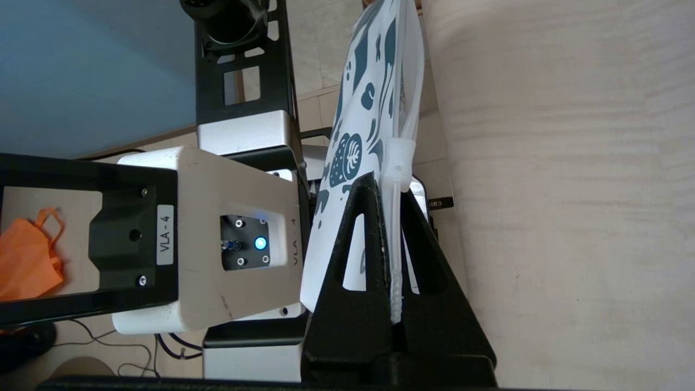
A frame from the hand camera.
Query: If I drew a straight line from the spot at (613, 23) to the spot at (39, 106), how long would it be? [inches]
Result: Around 56.0 in.
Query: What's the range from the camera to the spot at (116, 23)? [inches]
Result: Approximately 31.4 in.
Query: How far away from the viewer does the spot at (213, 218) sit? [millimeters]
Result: The depth is 290 mm.
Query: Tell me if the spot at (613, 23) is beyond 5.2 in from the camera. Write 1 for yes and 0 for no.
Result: 1
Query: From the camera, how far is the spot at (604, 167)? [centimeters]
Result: Estimated at 23.7 cm.
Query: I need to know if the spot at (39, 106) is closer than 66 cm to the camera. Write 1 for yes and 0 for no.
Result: 0
